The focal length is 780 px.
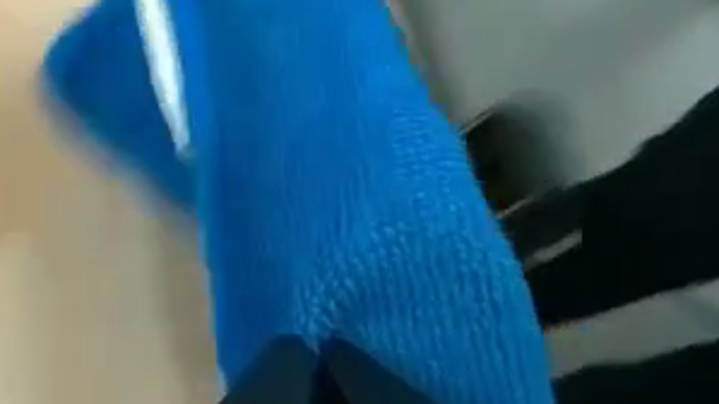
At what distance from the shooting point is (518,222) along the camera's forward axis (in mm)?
333

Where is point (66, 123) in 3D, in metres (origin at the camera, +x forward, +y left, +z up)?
(0.299, 0.117, 0.031)

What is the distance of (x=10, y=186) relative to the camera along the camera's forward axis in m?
0.279

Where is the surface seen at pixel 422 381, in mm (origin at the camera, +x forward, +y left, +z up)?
(107, -8, -24)

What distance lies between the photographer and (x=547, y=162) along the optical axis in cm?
33.5

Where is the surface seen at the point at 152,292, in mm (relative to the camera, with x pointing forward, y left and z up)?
(290, 80, -35)

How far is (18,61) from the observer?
30.0 cm

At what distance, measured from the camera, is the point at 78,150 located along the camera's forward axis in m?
0.297

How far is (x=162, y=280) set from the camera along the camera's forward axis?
29.4 cm

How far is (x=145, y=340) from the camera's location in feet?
0.922

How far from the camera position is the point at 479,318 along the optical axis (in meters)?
0.108

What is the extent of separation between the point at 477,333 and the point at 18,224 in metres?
0.219

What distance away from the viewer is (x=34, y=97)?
0.297 meters
